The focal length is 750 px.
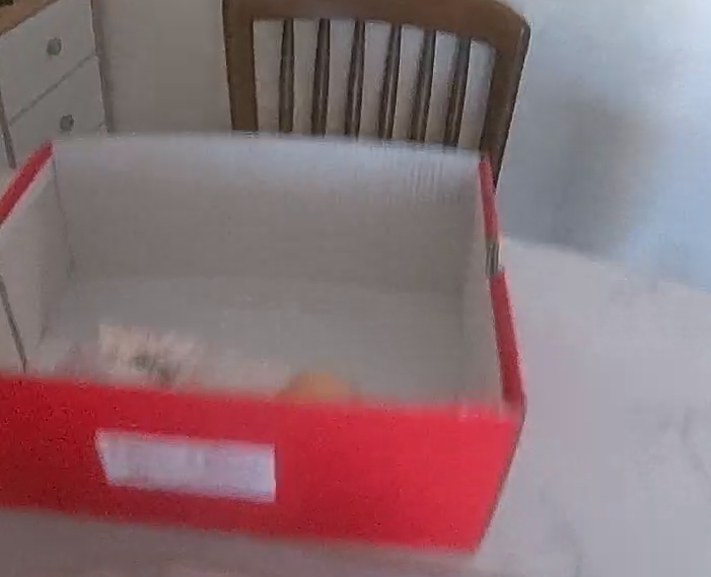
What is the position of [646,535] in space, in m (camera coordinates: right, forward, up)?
(0.159, 0.372, -0.129)

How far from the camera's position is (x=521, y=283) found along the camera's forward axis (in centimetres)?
53.9

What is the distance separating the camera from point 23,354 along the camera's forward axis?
0.442m

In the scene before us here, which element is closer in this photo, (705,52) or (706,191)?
(705,52)

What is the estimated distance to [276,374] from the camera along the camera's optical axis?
451 mm

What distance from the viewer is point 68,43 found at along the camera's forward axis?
43.98 inches

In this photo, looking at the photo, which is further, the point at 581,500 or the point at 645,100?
the point at 645,100

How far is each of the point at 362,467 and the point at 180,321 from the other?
21.4cm

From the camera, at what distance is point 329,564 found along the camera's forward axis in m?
0.352

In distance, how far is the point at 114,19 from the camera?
3.967 ft

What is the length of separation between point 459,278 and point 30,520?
31.1 centimetres

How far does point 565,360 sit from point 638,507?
11.7 cm

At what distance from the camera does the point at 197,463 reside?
32.2cm

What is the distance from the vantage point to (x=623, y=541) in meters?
0.370

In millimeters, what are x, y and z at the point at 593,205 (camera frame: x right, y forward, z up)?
(403, 1249, 152)

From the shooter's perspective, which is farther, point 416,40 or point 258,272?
point 416,40

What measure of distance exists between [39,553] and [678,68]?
43.04 inches
